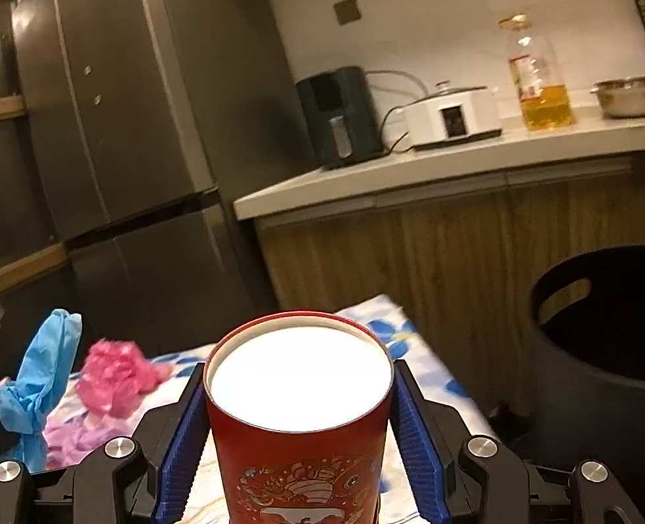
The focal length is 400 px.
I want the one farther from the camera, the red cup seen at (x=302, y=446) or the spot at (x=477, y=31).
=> the spot at (x=477, y=31)
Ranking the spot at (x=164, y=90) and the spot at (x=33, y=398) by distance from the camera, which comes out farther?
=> the spot at (x=164, y=90)
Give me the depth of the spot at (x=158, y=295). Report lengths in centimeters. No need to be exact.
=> about 104 cm
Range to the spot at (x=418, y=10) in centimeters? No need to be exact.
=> about 113 cm
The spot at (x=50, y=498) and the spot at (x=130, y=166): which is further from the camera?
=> the spot at (x=130, y=166)
